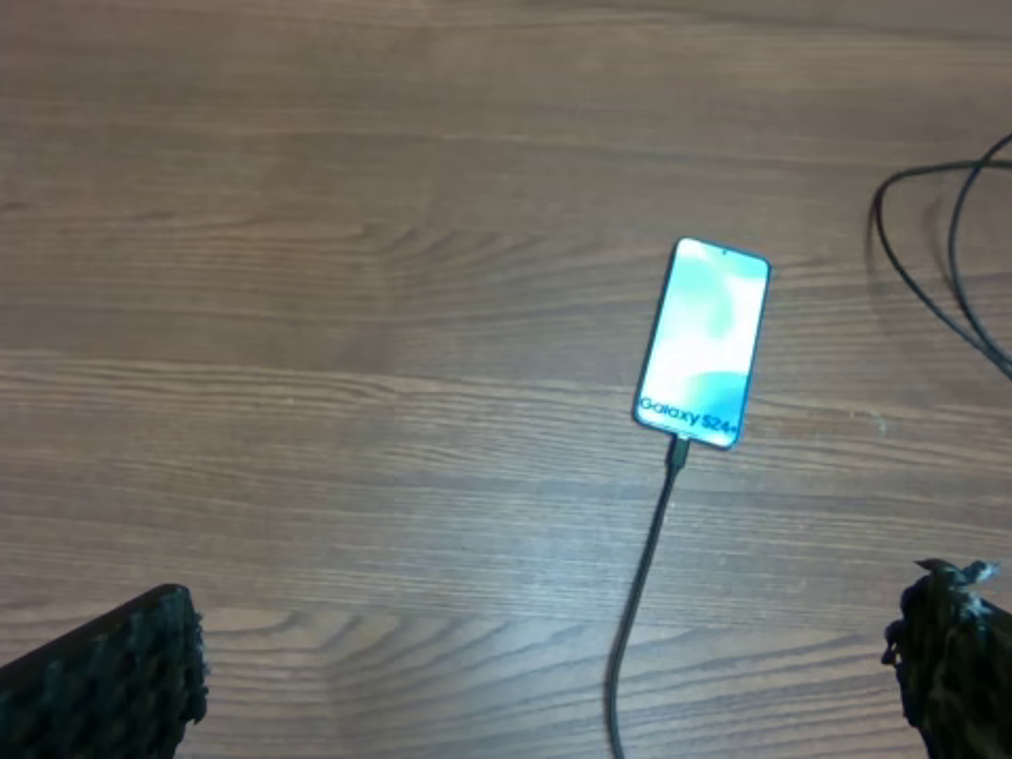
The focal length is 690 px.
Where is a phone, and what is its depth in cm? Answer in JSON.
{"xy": [709, 317], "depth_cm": 51.1}
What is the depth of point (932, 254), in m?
0.56
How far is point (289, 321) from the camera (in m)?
0.49
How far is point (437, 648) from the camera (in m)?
0.42
